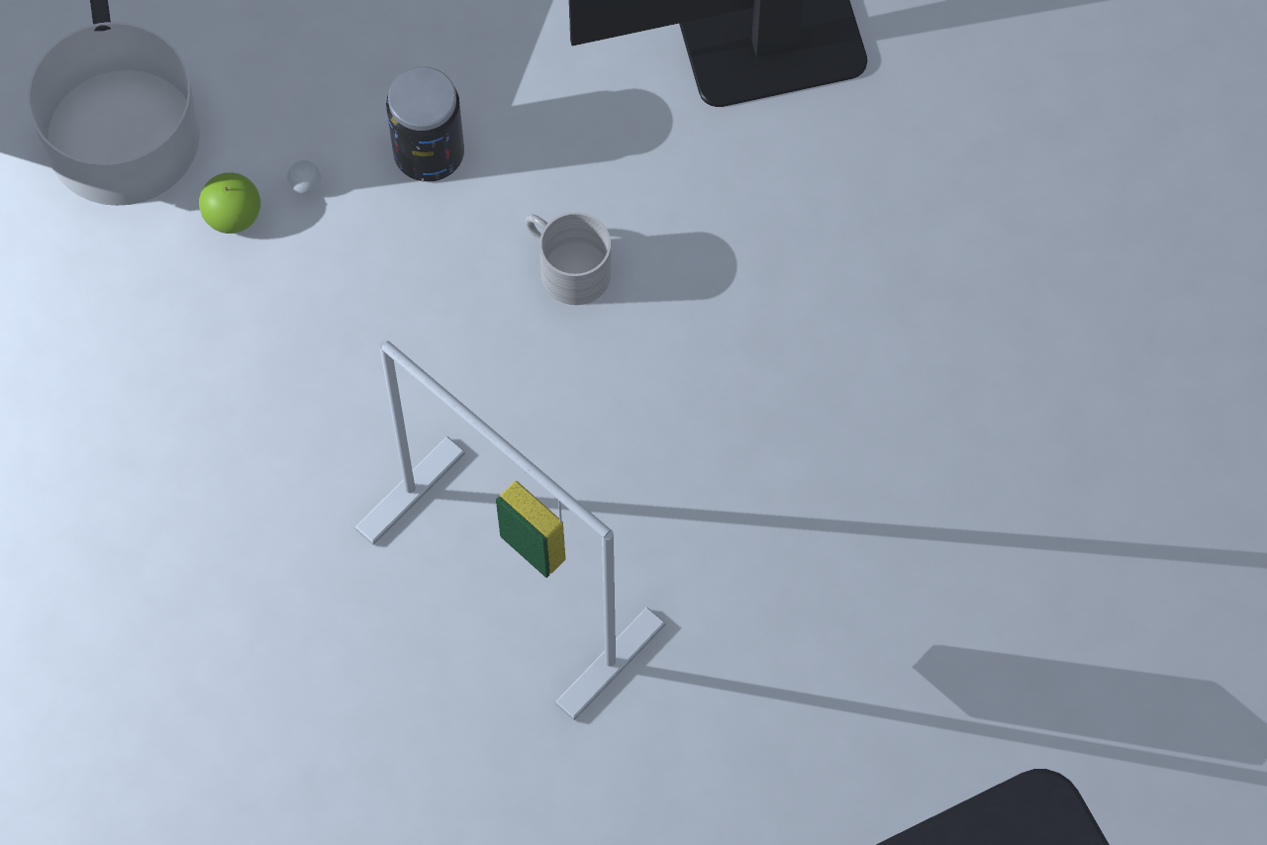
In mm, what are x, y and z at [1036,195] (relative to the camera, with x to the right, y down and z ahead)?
(505, -284, 4060)

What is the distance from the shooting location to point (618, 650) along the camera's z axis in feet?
12.512

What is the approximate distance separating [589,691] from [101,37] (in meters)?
1.036

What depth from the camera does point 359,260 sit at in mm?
4026

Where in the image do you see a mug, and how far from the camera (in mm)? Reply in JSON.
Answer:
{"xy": [573, 256], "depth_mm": 4023}

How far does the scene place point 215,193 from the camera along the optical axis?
398.6 cm

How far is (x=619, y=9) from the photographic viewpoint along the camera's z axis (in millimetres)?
3985

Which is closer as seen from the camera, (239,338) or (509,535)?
(509,535)

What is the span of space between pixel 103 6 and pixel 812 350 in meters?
0.979

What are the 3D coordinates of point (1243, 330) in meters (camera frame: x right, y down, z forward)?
(0.750, -0.112, 3.987)

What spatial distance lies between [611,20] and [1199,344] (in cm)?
82.6

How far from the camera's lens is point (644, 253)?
4029 millimetres

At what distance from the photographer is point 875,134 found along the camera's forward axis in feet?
13.433

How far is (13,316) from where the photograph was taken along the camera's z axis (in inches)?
157.36

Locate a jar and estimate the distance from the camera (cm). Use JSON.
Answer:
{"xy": [425, 124], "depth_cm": 393.4}

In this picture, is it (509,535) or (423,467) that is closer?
(509,535)

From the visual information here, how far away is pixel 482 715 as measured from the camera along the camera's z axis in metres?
3.795

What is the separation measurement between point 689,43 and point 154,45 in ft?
2.211

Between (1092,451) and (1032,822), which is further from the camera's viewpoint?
(1092,451)
